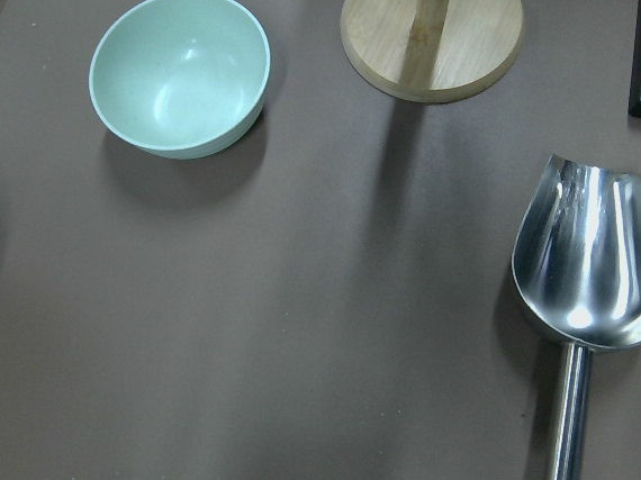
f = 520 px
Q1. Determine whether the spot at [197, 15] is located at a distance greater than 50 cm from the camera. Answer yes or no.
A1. no

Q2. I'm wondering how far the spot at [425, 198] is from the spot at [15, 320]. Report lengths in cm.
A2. The Euclidean distance from the spot at [15, 320] to the spot at [425, 198] measures 32.1 cm.

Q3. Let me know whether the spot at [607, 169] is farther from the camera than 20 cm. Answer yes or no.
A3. yes

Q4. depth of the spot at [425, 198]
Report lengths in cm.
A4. The depth of the spot at [425, 198] is 39.1 cm.

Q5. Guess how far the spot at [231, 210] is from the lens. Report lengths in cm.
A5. The camera's distance to the spot at [231, 210] comes out to 40.0 cm.

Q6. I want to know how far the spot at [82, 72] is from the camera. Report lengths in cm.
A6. In camera coordinates, the spot at [82, 72] has a depth of 45.0 cm.

